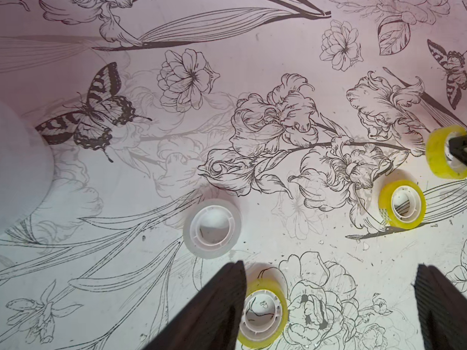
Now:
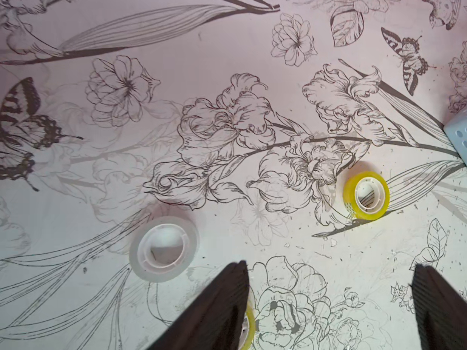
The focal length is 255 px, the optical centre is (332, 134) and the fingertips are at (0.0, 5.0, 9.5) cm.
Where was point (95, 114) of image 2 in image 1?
[163, 100]
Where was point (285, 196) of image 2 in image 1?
[322, 194]
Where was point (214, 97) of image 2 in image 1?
[265, 94]
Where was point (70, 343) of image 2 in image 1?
[126, 302]
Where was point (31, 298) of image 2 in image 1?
[99, 256]
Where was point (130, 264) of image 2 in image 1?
[183, 238]
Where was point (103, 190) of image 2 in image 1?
[164, 168]
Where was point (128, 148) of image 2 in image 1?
[188, 132]
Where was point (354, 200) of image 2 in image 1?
[390, 207]
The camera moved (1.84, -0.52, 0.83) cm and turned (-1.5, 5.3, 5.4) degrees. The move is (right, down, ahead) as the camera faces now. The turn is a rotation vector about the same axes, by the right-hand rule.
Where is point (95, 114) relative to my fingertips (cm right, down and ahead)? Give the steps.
Match in image 1: (163, 100)
Lens distortion: small
Without the rotation = (163, 100) rotated by (1.5, -5.3, -5.4) degrees = (123, 109)
Parallax in x = 123 - 95 = 28 px
Pixels from centre = 123 - 332 = -209 px
Depth = (focal length * move right - pixels from centre * move ahead) / parallax = (255 * 1.84 - (-209) * 0.83) / 28 = (469.2 - (-173.47)) / 28 = 642.67 / 28 = 23.0 cm
Right of the camera ~ -21.5 cm
Down from the camera ~ -1.7 cm
Offset = (right, down, depth) - fingertips = (-21.5, -1.7, 23.0) - (0.0, 5.0, 9.5) = (-21.5, -6.7, 13.5) cm
Between the fingers? no
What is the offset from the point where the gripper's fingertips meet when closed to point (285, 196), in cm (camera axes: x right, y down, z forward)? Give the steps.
Match in image 1: (322, 194)
Lens distortion: small
Without the rotation = (322, 194) rotated by (1.5, -5.3, -5.4) degrees = (304, 189)
Parallax in x = 304 - 285 = 19 px
Pixels from centre = 304 - 332 = -28 px
Depth = (focal length * move right - pixels from centre * move ahead) / parallax = (255 * 1.84 - (-28) * 0.83) / 19 = (469.2 - (-23.24)) / 19 = 492.44 / 19 = 25.9 cm
Right of the camera ~ -4.8 cm
Down from the camera ~ 5.9 cm
Offset = (right, down, depth) - fingertips = (-4.8, 5.9, 25.9) - (0.0, 5.0, 9.5) = (-4.8, 0.9, 16.4) cm
Between the fingers? no
